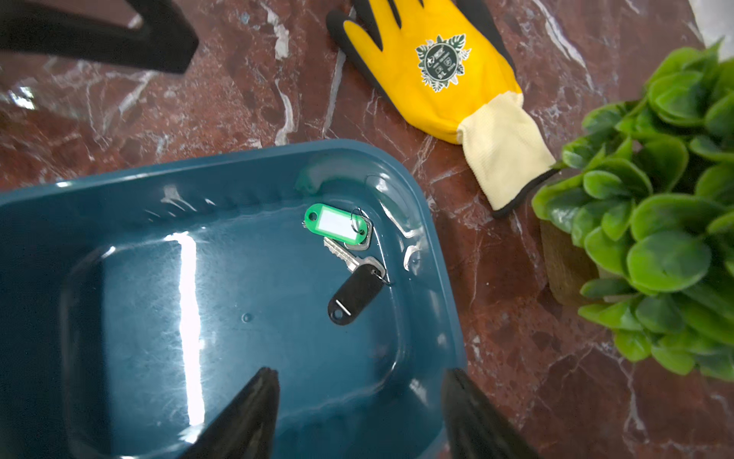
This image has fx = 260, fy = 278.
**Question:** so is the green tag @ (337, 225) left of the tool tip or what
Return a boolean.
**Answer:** true

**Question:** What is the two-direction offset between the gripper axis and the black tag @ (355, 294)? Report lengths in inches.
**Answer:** It's 0.1 in left and 1.5 in down in the gripper's frame.

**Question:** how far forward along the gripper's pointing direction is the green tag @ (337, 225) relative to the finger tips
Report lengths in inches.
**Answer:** The green tag @ (337, 225) is 4.5 in ahead.

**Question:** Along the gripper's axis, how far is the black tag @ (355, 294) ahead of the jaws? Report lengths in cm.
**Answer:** Something like 9.0 cm.

